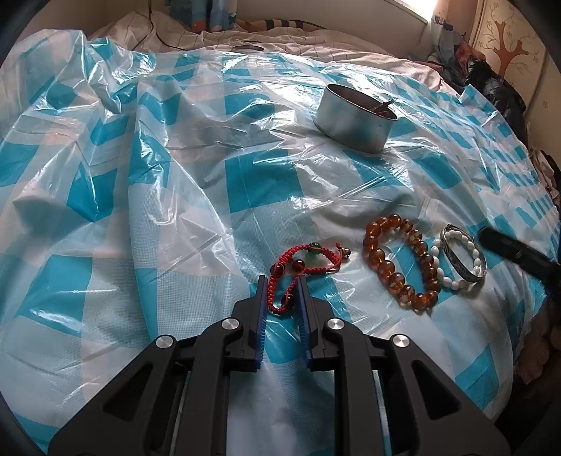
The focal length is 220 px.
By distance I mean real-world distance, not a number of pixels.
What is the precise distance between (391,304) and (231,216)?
0.121 meters

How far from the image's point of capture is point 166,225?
11.4cm

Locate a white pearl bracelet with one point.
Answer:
(456,261)

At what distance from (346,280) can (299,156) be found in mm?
112

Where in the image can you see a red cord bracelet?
(302, 270)

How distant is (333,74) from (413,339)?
20.70 inches

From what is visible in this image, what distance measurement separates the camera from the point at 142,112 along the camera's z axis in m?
0.152

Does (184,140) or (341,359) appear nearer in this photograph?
(341,359)

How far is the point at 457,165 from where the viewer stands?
0.208m

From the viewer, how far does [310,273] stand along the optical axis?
0.413 ft

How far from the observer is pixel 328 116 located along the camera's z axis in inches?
8.45

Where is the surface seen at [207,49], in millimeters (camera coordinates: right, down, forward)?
(-192, -480, 408)

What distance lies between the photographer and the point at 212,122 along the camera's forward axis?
0.183 m

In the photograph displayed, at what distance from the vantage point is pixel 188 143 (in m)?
0.173

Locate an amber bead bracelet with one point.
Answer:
(400, 261)

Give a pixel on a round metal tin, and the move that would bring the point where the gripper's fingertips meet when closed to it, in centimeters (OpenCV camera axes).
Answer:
[356, 118], offset (8.2, -15.0, 6.3)

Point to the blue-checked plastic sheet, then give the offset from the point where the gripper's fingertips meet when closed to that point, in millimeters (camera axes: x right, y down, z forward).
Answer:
(175,210), offset (-65, -46, -4)

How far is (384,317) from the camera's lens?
0.347 ft

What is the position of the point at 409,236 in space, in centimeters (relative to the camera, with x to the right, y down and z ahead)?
(10.4, 0.6, 14.9)

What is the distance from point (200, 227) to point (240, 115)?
13.2cm

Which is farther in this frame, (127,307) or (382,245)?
(382,245)

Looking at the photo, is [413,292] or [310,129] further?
[310,129]
